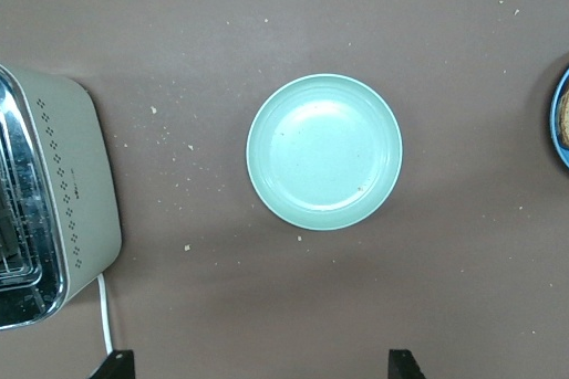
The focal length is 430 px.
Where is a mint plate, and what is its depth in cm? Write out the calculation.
Location: (324, 151)
Edge pixels: (245, 152), (402, 152)
Size in the image = 402 - 245 = 157 px
True size ≈ 20.3 cm
Depth = focal length × true size / size in the image = 430 × 20.3 / 157 = 55.6 cm
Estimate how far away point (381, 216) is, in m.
0.586
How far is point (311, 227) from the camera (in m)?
0.566
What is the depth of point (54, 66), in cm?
53.2
